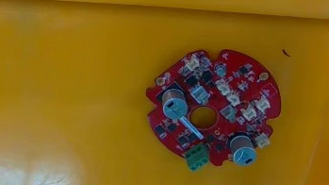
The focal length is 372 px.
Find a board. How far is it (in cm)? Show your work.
Location: (214, 108)
Endpoints: (148, 115), (281, 102)
Size in the image = √((281 − 148)² + (115 − 102)²) = 134 px
Real size ≈ 9.2 cm
Distance = focal length × real size ÷ size in the image = 372 × 9.2 ÷ 134 = 25.5 cm
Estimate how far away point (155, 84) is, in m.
0.26
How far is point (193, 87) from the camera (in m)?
0.26
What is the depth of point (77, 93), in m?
0.27
